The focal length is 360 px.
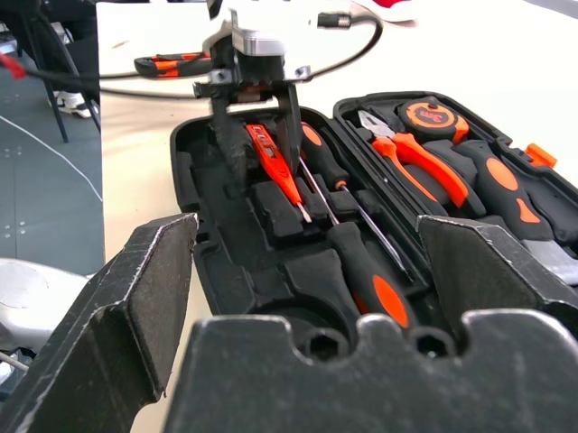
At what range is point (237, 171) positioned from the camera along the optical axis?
0.894 ft

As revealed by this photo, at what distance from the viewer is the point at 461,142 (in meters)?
0.339

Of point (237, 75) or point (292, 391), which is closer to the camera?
point (292, 391)

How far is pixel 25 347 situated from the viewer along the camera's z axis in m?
0.324

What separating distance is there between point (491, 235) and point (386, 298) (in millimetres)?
134

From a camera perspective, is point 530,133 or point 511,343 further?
point 530,133

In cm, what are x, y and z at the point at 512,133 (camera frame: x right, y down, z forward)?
(25.1, -8.9, 39.6)

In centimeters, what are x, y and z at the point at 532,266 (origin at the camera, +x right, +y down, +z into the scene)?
(4.3, 1.0, 6.3)

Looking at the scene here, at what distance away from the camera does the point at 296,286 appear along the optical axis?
201mm

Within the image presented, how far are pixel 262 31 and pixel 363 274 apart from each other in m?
0.161

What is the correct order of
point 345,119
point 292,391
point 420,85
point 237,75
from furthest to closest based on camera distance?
point 420,85
point 345,119
point 237,75
point 292,391

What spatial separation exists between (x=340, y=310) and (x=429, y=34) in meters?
0.588

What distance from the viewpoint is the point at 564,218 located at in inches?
10.27

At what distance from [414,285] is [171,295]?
0.580 ft

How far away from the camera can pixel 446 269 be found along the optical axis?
86mm

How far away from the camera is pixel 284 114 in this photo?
280 mm

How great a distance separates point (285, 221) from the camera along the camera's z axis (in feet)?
0.785

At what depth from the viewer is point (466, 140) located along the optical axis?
341 millimetres

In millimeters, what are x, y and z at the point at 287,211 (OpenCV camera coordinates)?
(1, -1, 244)

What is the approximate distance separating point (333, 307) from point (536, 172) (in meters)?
0.220

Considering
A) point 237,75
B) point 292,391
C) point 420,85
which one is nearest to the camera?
point 292,391

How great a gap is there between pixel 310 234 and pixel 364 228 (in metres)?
0.039

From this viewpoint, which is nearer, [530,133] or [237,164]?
[237,164]
